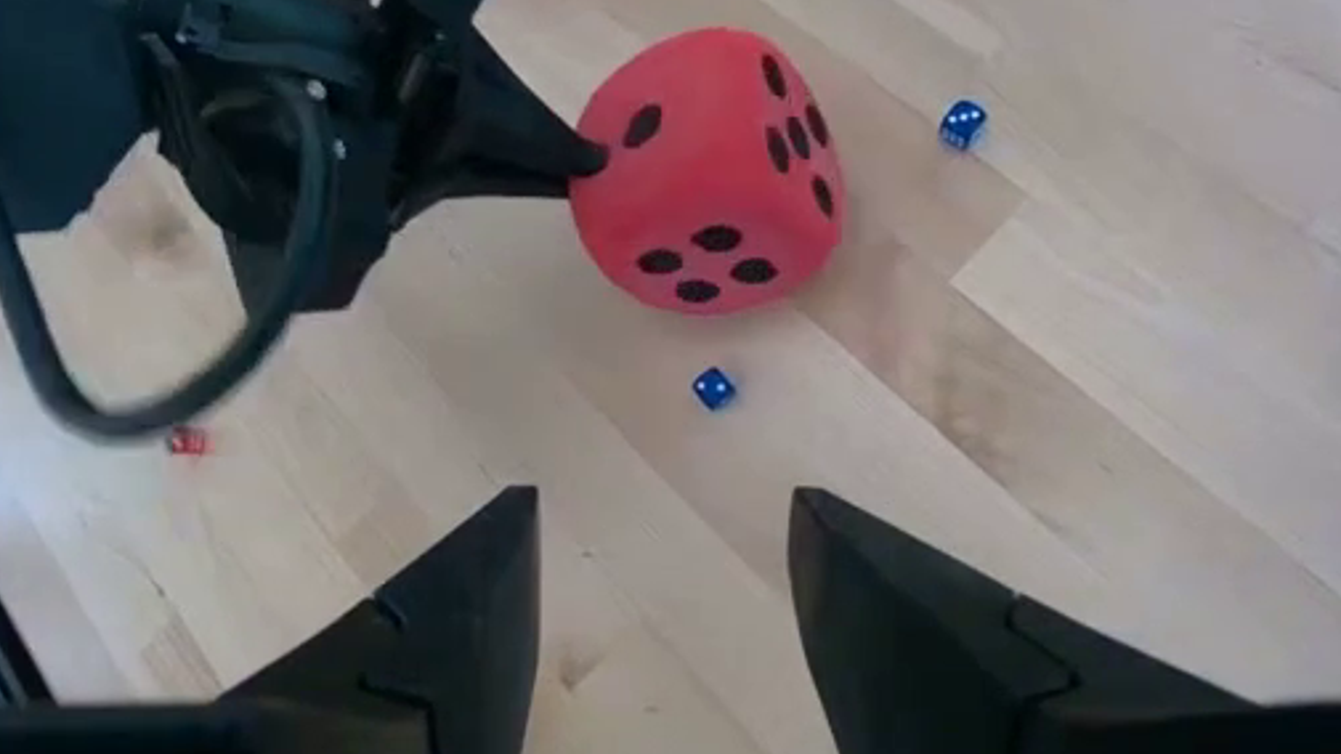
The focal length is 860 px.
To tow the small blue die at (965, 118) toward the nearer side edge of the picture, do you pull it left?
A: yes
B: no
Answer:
B: no
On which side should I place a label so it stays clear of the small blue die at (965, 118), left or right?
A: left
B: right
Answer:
A: left
